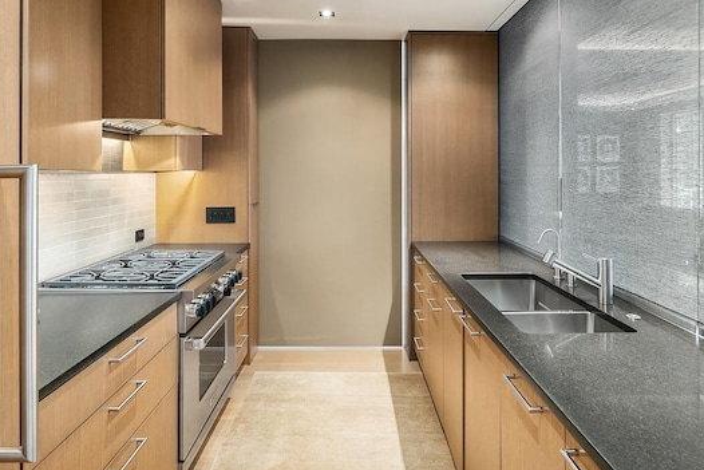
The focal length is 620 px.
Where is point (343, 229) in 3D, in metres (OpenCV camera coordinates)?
(-0.07, -0.04, 4.96)

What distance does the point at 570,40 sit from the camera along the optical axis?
3006 millimetres

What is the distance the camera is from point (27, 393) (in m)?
1.03

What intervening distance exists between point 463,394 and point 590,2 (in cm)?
183

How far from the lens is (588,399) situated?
1301 mm

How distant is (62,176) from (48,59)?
94cm

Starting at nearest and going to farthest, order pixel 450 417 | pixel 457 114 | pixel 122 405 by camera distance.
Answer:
1. pixel 122 405
2. pixel 450 417
3. pixel 457 114

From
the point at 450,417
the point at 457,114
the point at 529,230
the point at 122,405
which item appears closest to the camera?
the point at 122,405

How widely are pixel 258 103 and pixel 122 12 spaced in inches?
83.3

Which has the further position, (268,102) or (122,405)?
(268,102)

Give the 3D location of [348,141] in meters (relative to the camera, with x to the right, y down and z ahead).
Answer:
(-0.03, -0.75, 4.92)

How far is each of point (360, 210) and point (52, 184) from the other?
2.57 meters

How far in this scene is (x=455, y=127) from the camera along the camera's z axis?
14.8 feet

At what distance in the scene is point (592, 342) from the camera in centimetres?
177

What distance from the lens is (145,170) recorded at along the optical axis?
364cm

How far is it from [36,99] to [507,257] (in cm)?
261

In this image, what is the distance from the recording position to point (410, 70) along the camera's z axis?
14.7 feet

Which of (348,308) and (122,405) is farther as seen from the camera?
(348,308)

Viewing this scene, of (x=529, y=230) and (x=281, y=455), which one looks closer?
(x=281, y=455)

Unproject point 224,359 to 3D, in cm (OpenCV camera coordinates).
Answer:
(-71, 70, 346)

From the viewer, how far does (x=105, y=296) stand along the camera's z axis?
97.5 inches

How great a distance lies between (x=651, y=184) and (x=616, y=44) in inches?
25.7

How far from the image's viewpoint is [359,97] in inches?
193
